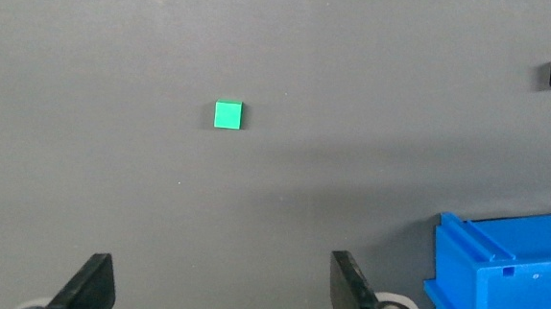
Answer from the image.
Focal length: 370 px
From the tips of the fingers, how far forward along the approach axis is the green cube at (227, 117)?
Around 38 cm to go.
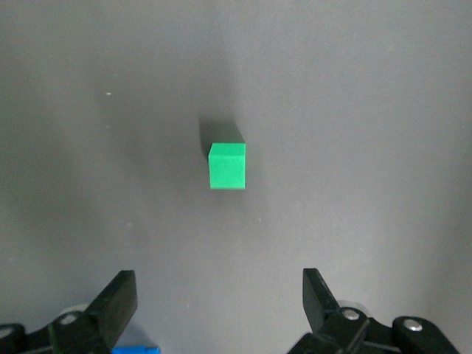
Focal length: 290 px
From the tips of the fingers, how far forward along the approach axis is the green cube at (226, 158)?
Around 12 cm to go.
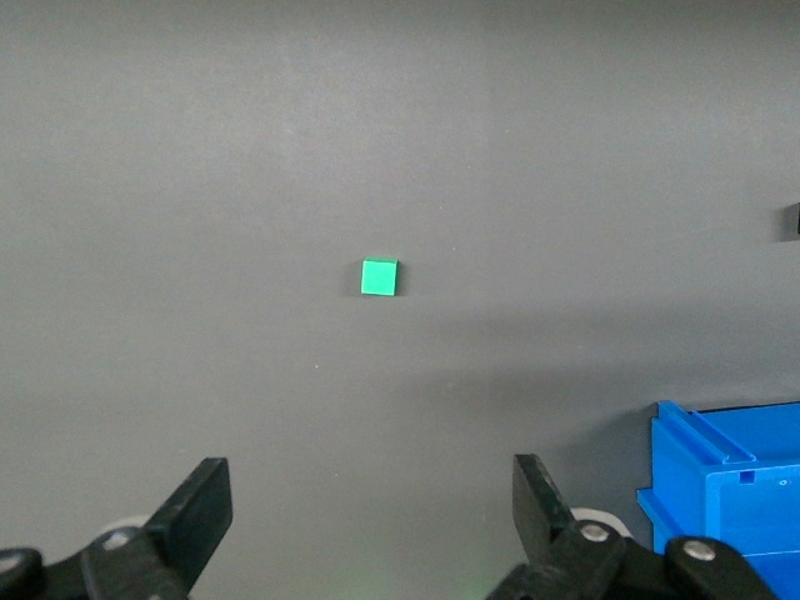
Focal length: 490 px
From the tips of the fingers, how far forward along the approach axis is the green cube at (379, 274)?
Around 38 cm to go.
